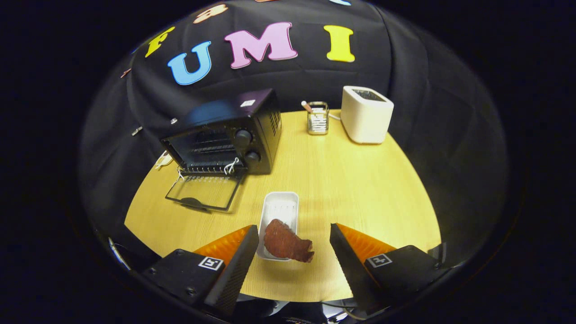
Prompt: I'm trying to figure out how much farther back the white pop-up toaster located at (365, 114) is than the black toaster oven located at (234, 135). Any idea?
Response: 5.0 centimetres

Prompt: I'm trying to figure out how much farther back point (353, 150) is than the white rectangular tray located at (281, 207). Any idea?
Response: 11.5 centimetres

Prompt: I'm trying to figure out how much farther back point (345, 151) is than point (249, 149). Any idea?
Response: 8.3 centimetres

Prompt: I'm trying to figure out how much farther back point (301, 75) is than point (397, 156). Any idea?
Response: 25.6 centimetres

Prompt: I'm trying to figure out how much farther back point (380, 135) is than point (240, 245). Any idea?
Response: 29.8 centimetres

